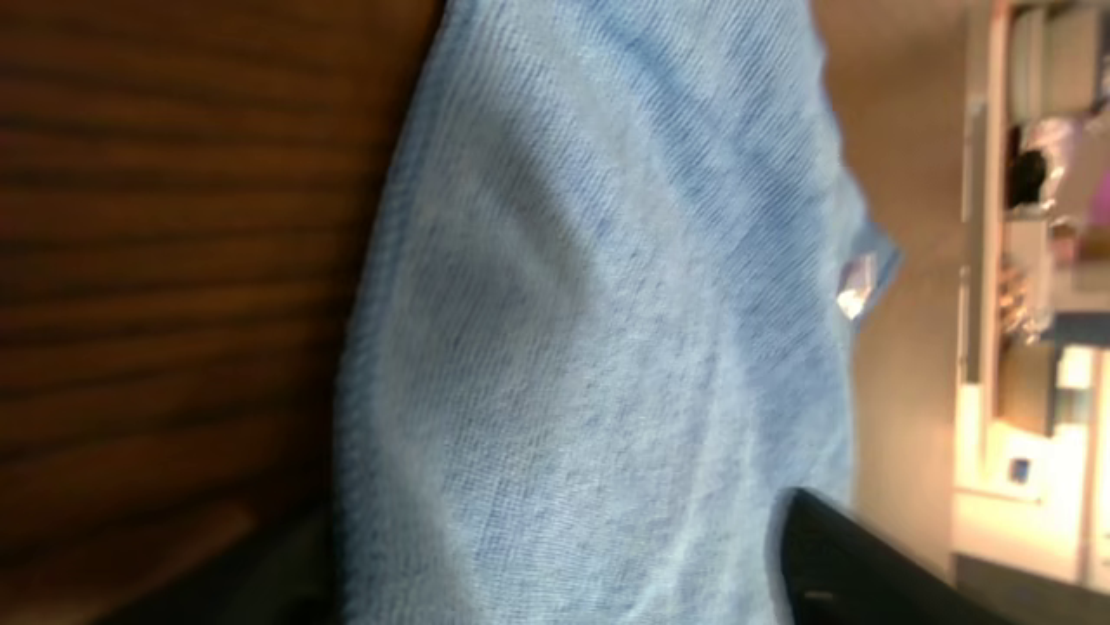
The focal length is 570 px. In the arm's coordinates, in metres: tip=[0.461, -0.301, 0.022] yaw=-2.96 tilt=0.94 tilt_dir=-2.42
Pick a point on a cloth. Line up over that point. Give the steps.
Cloth: pixel (595, 389)
Where the gripper would land: (449, 478)
Gap right in the picture ≈ 0.045 m
Gap up in the picture ≈ 0.013 m
Picture right, in the arm's axes = (cos(yaw), sin(yaw)) = (cos(-2.96), sin(-2.96)) = (-0.984, -0.181)
Picture up, in the arm's axes = (-sin(yaw), cos(yaw)) = (0.181, -0.984)
Move = gap right · picture right + gap up · picture up = 0.045 · (-0.984, -0.181) + 0.013 · (0.181, -0.984) = (-0.042, -0.021) m
New position = tip + move = (0.461, -0.301) + (-0.042, -0.021) = (0.419, -0.322) m
Distance to move = √((-0.042)² + (-0.021)²) = 0.047 m
Lined up before the move (within 0.02 m)? 0.047 ≥ 0.02, so no
